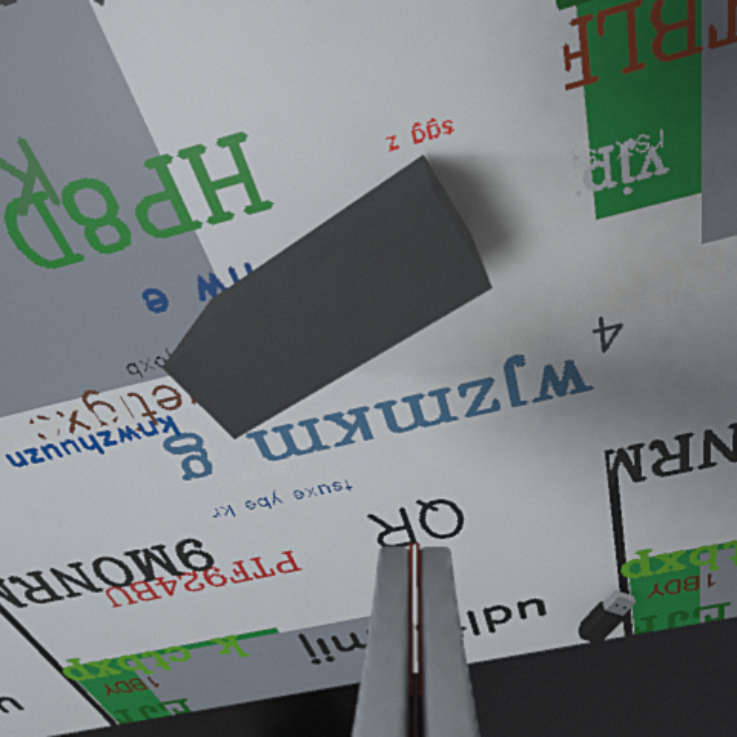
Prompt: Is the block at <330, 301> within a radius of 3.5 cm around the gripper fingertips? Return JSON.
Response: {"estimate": false}

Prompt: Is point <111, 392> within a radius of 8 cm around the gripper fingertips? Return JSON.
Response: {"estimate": false}

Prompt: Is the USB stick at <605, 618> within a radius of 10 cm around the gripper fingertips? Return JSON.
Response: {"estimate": false}

